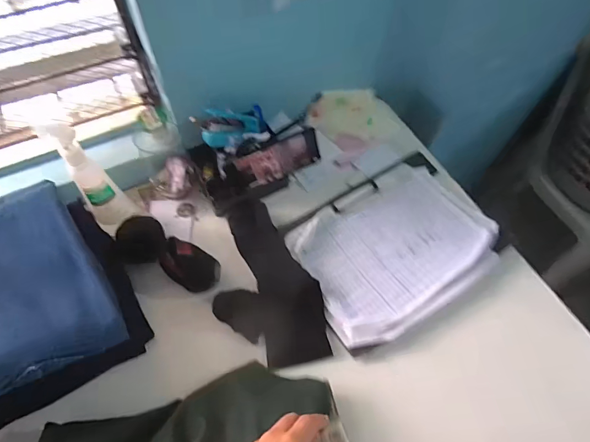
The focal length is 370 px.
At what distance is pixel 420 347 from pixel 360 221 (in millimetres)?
221

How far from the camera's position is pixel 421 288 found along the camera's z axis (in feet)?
1.921

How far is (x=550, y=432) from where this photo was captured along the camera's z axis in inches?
20.47

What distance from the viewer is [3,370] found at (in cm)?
40.6

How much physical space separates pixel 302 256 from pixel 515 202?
32.64 inches

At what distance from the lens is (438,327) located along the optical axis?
0.564m

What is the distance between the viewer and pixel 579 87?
90.5 centimetres

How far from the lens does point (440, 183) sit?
0.695 metres

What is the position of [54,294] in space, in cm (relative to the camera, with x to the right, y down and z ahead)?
(-29.0, 8.9, 44.1)

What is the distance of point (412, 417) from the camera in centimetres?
51.2

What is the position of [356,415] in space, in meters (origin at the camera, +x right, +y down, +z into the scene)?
(0.082, 0.263, 0.510)

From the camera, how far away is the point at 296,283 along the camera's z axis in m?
0.592

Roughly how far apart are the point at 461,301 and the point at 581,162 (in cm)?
65.0

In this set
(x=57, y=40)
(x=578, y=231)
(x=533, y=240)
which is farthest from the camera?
(x=533, y=240)

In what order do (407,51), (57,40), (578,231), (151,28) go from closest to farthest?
1. (151,28)
2. (57,40)
3. (407,51)
4. (578,231)

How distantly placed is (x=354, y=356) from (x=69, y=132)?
0.486m

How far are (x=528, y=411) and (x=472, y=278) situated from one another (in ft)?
0.626

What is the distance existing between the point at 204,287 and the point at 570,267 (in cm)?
101.1

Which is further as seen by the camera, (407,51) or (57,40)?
(407,51)

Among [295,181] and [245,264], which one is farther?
[295,181]

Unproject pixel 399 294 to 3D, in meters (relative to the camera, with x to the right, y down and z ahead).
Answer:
(0.161, 0.113, 0.585)

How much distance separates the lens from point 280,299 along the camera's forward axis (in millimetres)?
586

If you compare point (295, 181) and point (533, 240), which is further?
point (533, 240)
